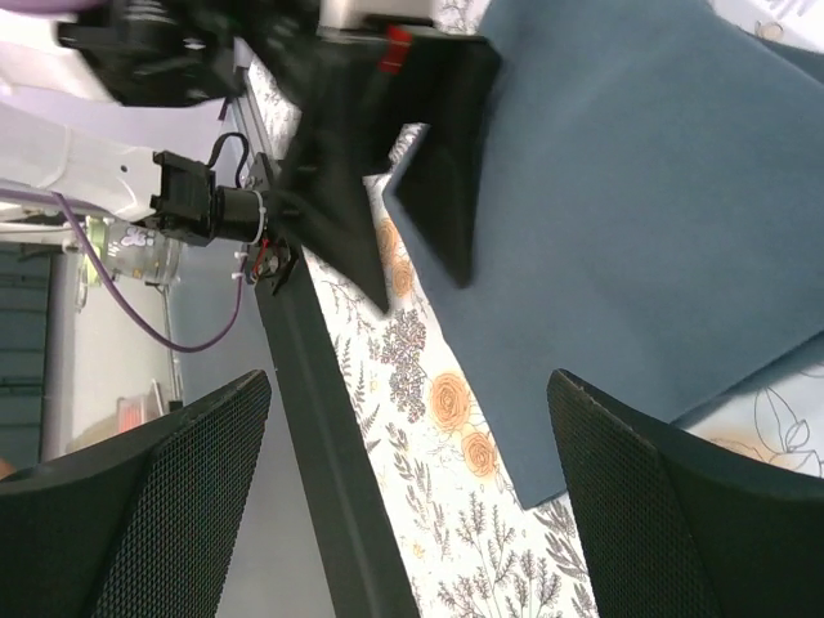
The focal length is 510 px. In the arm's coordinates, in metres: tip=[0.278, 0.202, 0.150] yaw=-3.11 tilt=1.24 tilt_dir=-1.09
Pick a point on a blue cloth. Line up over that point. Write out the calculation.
Blue cloth: at (650, 224)
Going straight down, the gripper lands at: (626, 382)
Gap right in the picture ≈ 0.018 m
Gap up in the picture ≈ 0.066 m
Picture right, in the arm's axes = (cos(yaw), sin(yaw)) = (cos(-3.11), sin(-3.11)) = (-1.000, -0.032)
Picture up, in the arm's axes = (-sin(yaw), cos(yaw)) = (0.032, -1.000)
Move = gap right × picture right + gap up × picture up = 0.018 × (-1.000, -0.032) + 0.066 × (0.032, -1.000) = (-0.016, -0.067) m
New position = tip + move = (0.278, 0.202) + (-0.016, -0.067) = (0.262, 0.135) m
Length of the move = √((-0.016)² + (-0.067)²) = 0.069 m
Already lined up (within 0.02 m)? 0.069 ≥ 0.02, so no
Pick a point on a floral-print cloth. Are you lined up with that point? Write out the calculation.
Floral-print cloth: at (484, 556)
Going straight down, the gripper lands at: (626, 382)
Gap right in the picture ≈ -0.109 m
Gap up in the picture ≈ -0.104 m
Picture right, in the arm's axes = (cos(yaw), sin(yaw)) = (cos(-3.11), sin(-3.11)) = (-1.000, -0.032)
Picture up, in the arm's axes = (-sin(yaw), cos(yaw)) = (0.032, -1.000)
Move = gap right × picture right + gap up × picture up = -0.109 × (-1.000, -0.032) + (-0.104) × (0.032, -1.000) = (0.106, 0.107) m
New position = tip + move = (0.278, 0.202) + (0.106, 0.107) = (0.384, 0.309) m
Length of the move = √(0.106² + 0.107²) = 0.151 m
Lined up (within 0.02 m)? 0.151 ≥ 0.02, so no
